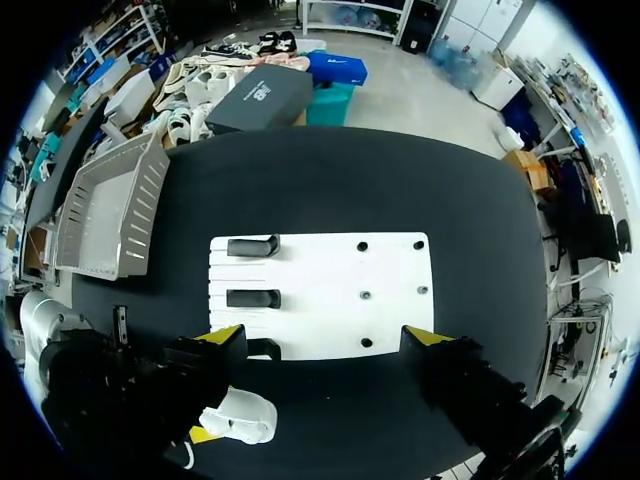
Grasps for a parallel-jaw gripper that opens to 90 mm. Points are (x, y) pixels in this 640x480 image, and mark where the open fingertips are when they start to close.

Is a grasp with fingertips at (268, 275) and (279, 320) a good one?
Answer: Yes

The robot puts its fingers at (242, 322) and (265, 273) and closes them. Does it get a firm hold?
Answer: Yes

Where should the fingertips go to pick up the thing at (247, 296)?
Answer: [[257, 281], [257, 315]]

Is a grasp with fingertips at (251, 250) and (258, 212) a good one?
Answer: No

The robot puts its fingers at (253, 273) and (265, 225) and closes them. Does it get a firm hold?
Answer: Yes

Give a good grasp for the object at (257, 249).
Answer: [[256, 266], [257, 233]]

